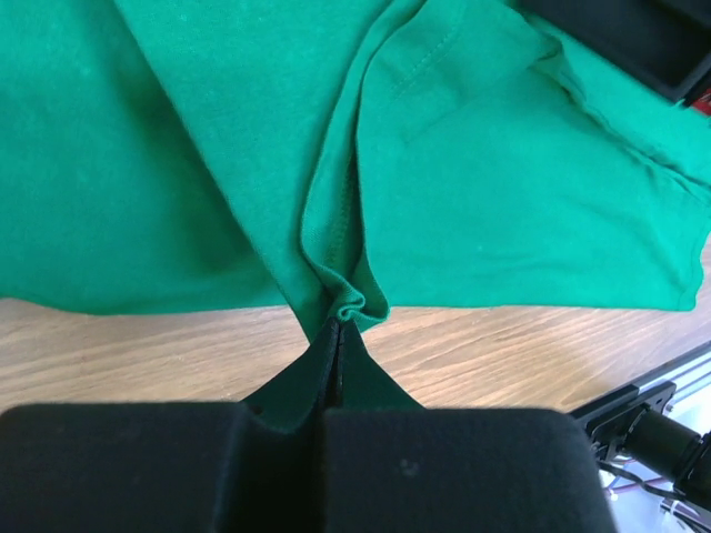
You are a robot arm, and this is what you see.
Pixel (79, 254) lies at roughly 0.144 m from the camera.
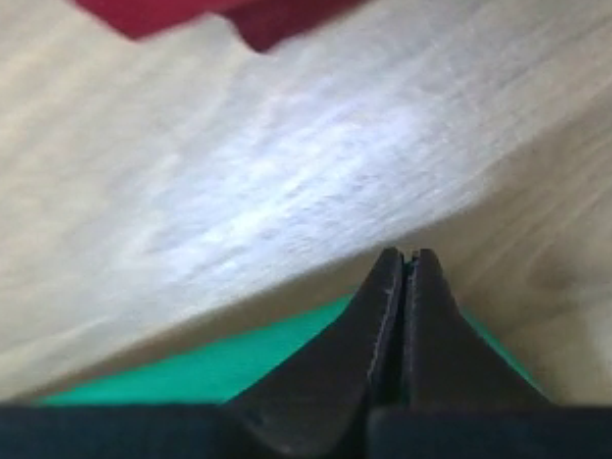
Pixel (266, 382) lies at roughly 0.092 m from the camera.
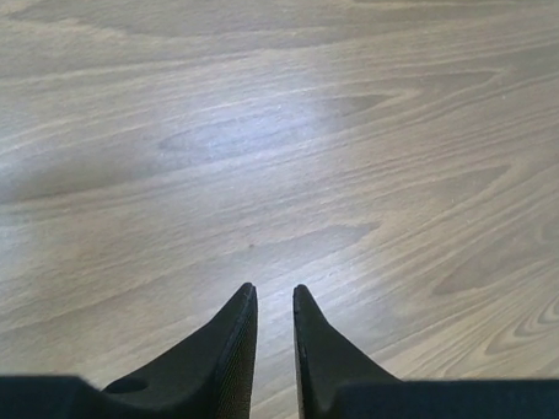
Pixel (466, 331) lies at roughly 0.361 m from the camera.
